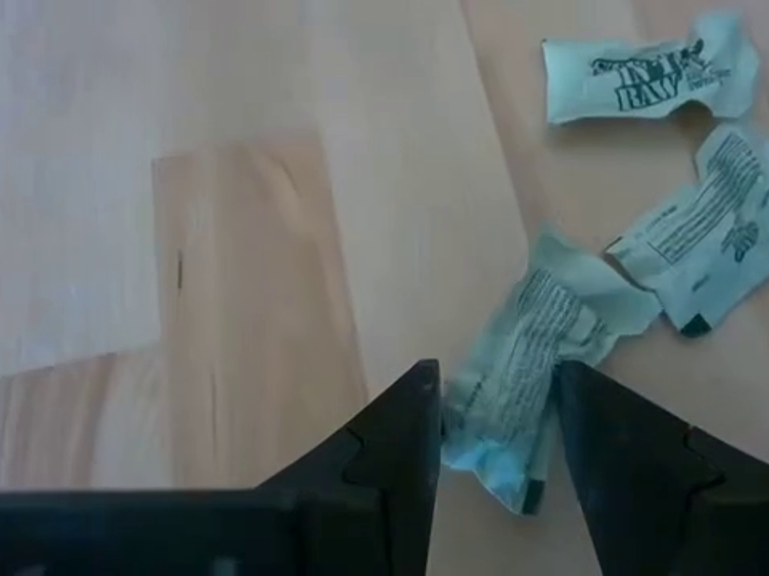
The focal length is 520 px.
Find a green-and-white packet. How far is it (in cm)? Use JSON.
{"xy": [612, 79], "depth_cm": 13.0}
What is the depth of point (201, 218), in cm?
12.2
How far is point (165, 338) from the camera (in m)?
0.11
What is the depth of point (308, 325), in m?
0.12
